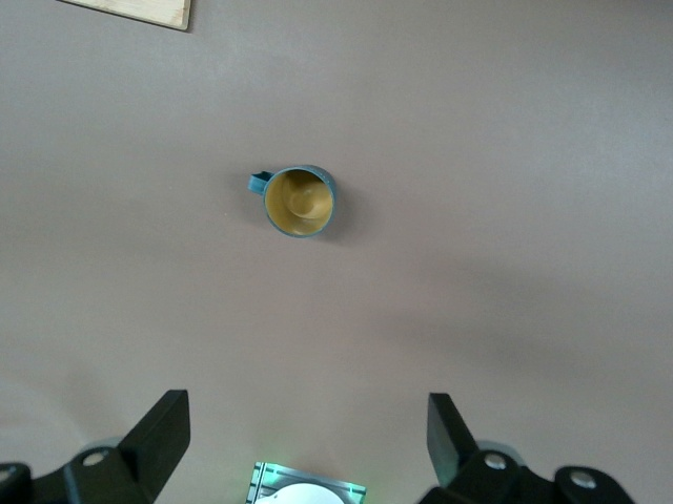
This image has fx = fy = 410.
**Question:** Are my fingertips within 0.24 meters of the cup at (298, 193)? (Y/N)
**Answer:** N

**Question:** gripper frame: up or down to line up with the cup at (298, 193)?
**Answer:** up

